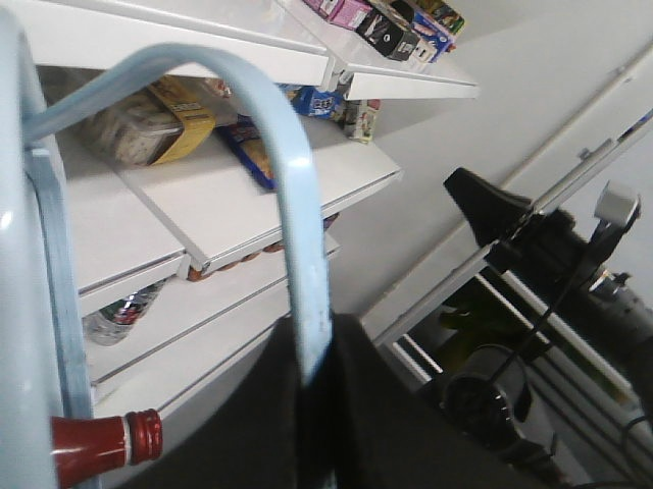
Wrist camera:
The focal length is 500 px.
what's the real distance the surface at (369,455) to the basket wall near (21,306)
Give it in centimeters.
Approximately 6.7 cm.

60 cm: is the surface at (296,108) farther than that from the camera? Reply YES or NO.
YES.

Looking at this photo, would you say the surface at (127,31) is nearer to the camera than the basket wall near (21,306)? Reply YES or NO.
NO.

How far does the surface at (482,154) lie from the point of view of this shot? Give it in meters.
Estimated at 1.410 m.

